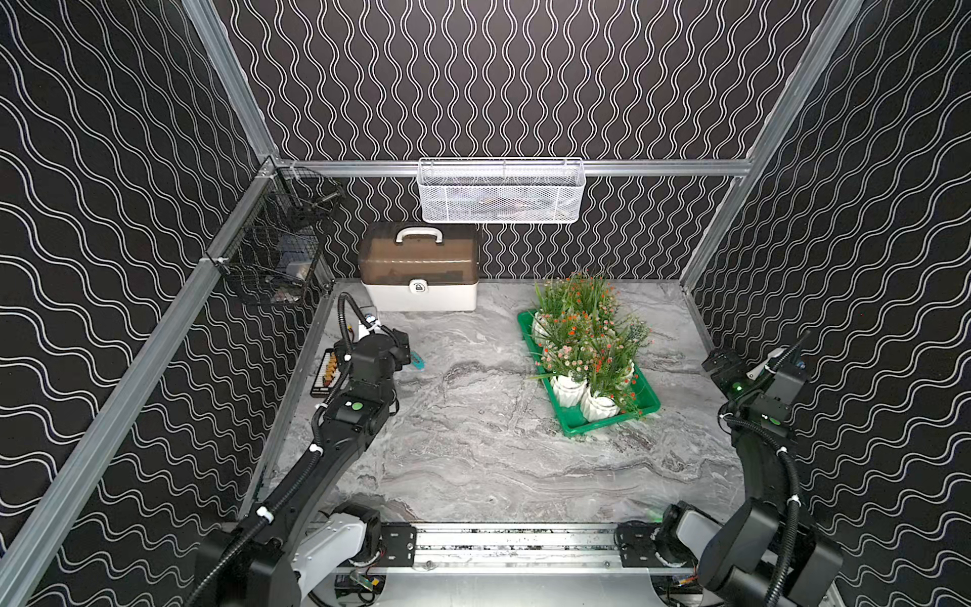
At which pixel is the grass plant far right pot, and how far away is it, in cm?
(608, 390), 88.2 cm
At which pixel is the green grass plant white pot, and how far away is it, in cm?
(555, 302), 100.5 cm
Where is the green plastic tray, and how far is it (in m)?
(643, 394), 0.904 m
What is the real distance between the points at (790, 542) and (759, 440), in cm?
18.5
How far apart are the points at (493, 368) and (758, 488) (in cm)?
64.1
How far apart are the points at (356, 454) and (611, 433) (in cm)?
61.4
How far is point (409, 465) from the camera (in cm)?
86.4
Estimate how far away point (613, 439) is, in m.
0.90
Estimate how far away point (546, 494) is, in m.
0.82
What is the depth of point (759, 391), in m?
0.64
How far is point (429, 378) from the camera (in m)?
1.01
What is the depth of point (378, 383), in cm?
60.1
